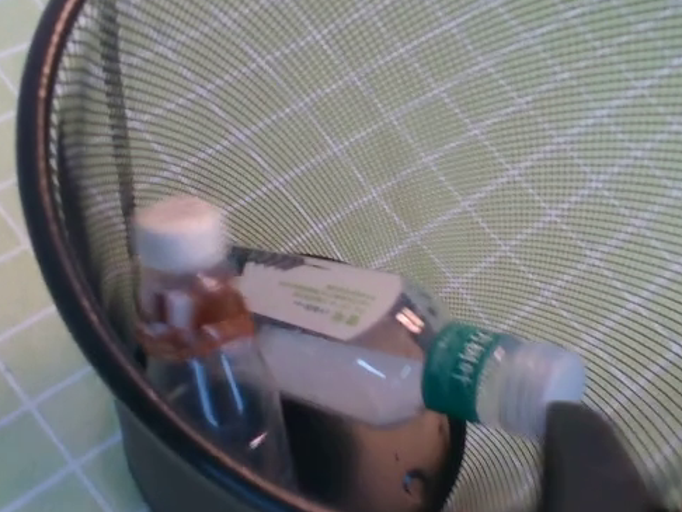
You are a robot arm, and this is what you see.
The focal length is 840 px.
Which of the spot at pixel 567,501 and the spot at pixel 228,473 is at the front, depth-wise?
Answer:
The spot at pixel 567,501.
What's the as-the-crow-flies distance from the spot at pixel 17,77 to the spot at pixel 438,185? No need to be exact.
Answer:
27 cm.
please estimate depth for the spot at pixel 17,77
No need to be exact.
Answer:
53 cm.
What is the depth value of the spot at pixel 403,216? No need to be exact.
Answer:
53 cm.
